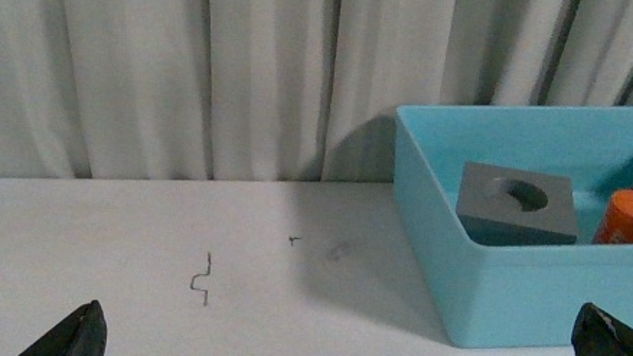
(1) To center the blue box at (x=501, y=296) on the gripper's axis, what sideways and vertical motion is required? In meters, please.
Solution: The alignment correction needed for the blue box at (x=501, y=296) in the end effector's frame is 0.149 m right and 0.195 m down.
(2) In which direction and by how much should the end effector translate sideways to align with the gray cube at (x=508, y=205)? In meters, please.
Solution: The arm's lateral step to align the jaws with the gray cube at (x=508, y=205) is 0.176 m right.
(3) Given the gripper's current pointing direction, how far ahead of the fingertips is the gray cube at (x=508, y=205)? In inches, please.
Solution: The axial distance from the jaws to the gray cube at (x=508, y=205) is 12.1 in.
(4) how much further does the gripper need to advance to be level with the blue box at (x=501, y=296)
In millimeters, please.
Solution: Projected onto the approach axis, the distance from the fingertips to the blue box at (x=501, y=296) comes to 230 mm.
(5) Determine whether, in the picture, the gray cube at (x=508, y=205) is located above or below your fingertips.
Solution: In the picture, the gray cube at (x=508, y=205) is above the fingertips.
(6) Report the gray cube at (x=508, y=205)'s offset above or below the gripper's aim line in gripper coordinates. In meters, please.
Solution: The up/down offset of the gray cube at (x=508, y=205) from the tool axis, in the end effector's frame, is 0.169 m down.
